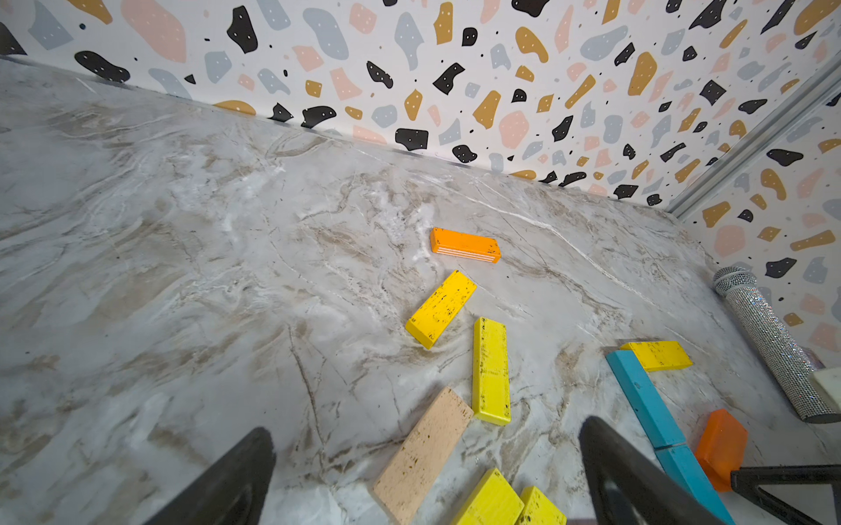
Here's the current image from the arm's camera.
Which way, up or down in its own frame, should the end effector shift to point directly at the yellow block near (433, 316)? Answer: down
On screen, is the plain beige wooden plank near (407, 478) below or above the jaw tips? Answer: below
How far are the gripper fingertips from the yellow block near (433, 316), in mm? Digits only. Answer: 182
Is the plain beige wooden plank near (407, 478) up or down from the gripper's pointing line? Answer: down
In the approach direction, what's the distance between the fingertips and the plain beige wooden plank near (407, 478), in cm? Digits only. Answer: 5.4
